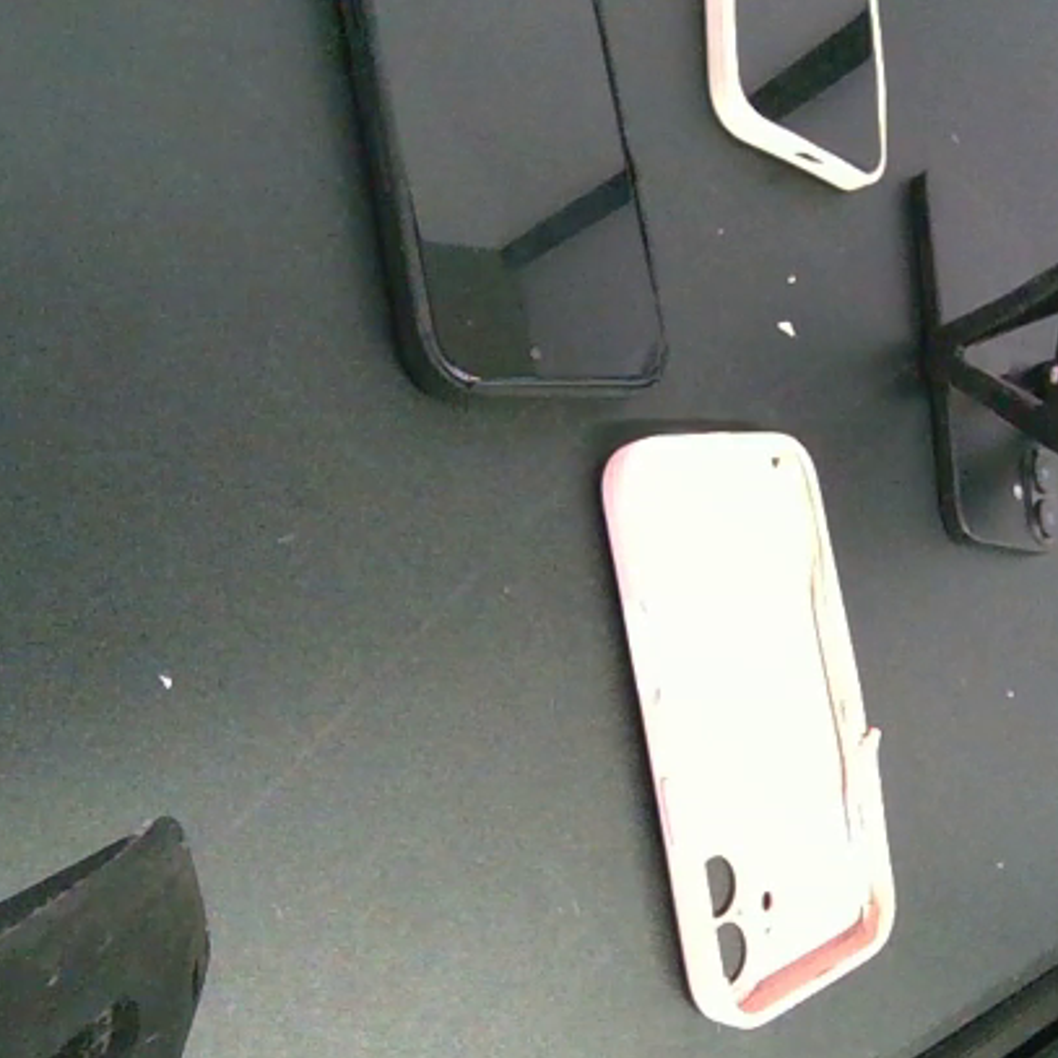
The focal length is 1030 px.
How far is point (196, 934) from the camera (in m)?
0.095
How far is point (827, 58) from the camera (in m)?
0.348
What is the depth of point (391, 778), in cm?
21.4
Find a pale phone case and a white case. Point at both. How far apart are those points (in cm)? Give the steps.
Pale phone case: pixel (755, 726), depth ≈ 28.2 cm
White case: pixel (731, 105), depth ≈ 31.2 cm
Offset across the image ≈ 18.5 cm
Depth offset = 31.2 − 28.2 = 3.0 cm
Straight-line distance = √(offset across the image² + depth offset²) = √(18.5² + 3.0²) = 18.7 cm
